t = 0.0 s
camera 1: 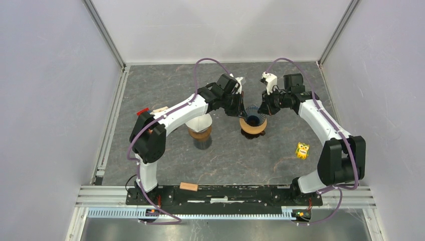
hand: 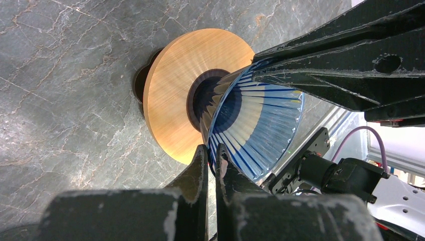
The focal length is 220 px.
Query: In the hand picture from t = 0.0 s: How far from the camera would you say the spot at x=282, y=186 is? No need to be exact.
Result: 0.44 metres
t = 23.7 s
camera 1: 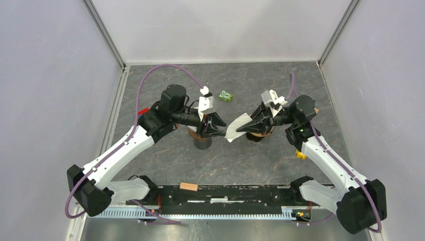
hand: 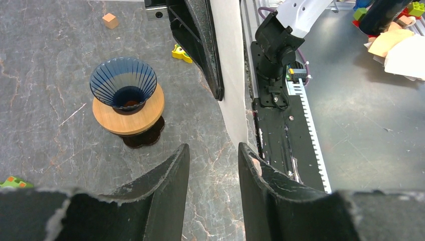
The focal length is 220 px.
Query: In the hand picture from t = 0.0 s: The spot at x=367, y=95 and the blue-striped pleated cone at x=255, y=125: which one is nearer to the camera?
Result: the spot at x=367, y=95
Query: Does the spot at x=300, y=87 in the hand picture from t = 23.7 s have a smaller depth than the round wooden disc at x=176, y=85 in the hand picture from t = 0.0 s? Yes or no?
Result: no
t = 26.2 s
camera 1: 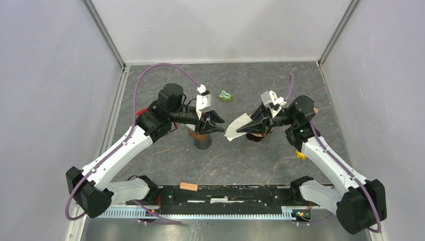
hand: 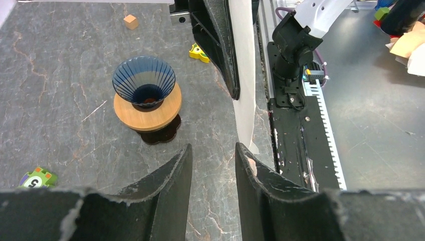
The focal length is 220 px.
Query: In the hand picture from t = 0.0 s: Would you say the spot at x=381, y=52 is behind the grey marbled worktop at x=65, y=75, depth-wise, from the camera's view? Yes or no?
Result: no
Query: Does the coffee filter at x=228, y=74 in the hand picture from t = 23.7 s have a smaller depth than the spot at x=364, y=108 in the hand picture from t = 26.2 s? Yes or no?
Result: yes
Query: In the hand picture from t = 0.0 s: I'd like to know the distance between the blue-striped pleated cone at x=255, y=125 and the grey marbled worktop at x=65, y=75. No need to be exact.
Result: 0.18 metres
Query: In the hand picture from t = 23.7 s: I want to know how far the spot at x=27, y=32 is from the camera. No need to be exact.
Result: 0.55 metres
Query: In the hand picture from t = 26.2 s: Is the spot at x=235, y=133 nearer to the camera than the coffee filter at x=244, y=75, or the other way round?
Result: the coffee filter at x=244, y=75
